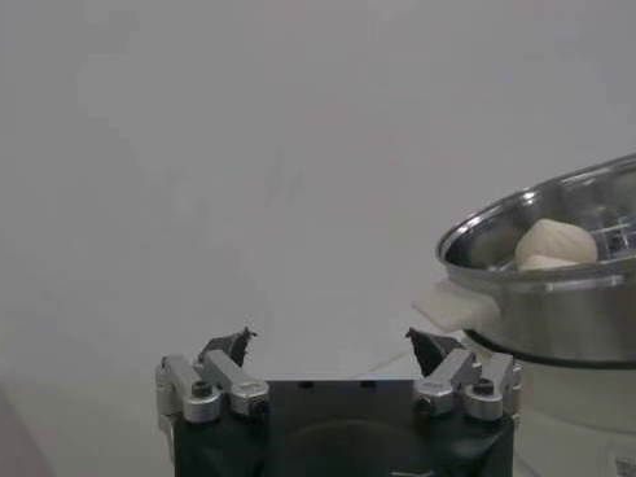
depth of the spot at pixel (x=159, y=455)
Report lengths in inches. 26.6 inches
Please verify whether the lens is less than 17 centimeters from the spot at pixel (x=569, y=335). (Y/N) N
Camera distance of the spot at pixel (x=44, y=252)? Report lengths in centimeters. 59.5 centimeters
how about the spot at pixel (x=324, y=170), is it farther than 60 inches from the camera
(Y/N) N
